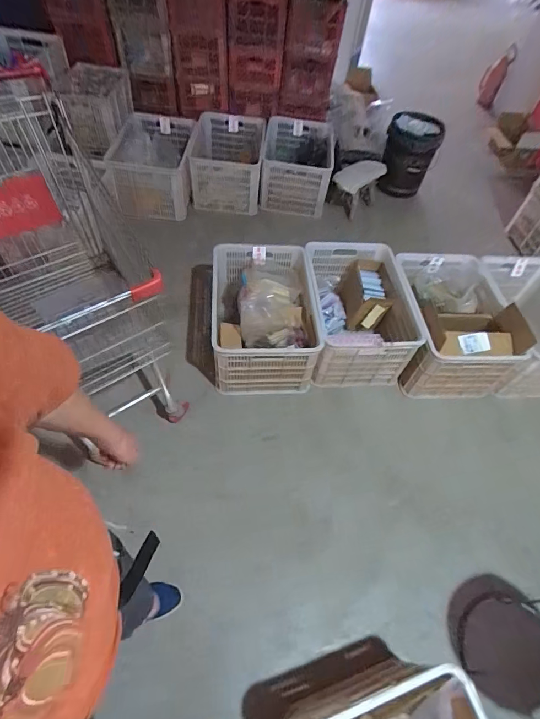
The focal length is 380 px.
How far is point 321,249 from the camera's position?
1.628 metres

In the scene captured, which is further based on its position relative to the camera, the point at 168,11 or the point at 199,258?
the point at 199,258

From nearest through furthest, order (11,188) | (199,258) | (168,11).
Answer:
(11,188)
(168,11)
(199,258)

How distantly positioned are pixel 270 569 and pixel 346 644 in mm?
299

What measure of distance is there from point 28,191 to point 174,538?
1162 mm

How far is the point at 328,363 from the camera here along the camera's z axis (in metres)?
1.486

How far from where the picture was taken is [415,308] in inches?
61.65

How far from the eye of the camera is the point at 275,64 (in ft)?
4.989

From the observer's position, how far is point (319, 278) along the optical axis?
5.706 feet

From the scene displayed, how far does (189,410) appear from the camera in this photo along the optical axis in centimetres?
148.1

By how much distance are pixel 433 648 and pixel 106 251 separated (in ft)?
5.485

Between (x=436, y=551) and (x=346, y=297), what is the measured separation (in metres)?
1.097

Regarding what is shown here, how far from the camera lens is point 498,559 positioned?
4.461 ft

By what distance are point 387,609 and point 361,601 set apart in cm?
8.7

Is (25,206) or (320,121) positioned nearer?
(25,206)

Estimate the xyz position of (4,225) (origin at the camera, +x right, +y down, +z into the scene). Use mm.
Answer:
(-830, -417, 1186)

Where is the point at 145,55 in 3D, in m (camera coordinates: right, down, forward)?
(-0.542, -1.320, 1.649)

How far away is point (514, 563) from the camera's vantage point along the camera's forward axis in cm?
135.6

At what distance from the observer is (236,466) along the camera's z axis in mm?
1412

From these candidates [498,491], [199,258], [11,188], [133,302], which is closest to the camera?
[133,302]

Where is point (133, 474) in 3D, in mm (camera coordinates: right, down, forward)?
(-483, 407, 1344)

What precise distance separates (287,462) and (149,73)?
1.847m
